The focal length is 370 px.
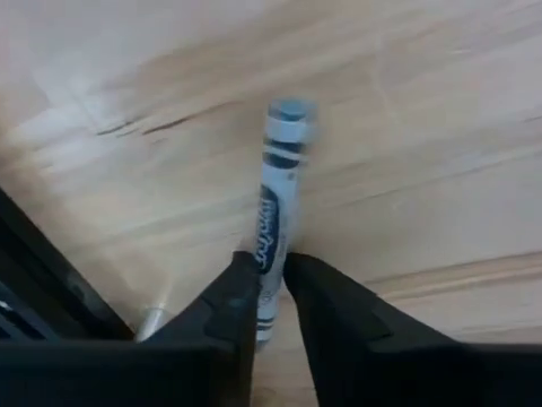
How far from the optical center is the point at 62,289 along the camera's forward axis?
4.34 inches

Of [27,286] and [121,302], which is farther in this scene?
[121,302]

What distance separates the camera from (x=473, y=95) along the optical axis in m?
0.070

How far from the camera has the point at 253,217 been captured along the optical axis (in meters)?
0.094

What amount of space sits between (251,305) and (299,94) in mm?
43

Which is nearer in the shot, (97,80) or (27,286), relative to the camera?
(97,80)

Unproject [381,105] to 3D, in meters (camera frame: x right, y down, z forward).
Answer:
(0.021, -0.019, 0.072)

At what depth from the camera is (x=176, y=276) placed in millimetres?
112

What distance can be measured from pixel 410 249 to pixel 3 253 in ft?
0.363

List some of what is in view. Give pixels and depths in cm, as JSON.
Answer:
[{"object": "grey-blue crayon", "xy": [277, 192], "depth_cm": 8.5}]

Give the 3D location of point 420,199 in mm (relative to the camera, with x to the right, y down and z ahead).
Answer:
(34, -1, 85)

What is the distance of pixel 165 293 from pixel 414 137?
87mm

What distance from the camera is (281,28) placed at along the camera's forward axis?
0.065 m

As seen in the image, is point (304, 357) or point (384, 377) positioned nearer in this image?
point (384, 377)

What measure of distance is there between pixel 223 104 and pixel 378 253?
0.055 metres

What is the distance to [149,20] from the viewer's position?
0.066 meters

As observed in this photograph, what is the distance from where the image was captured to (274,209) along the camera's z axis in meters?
0.087

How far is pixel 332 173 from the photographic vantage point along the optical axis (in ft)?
0.273
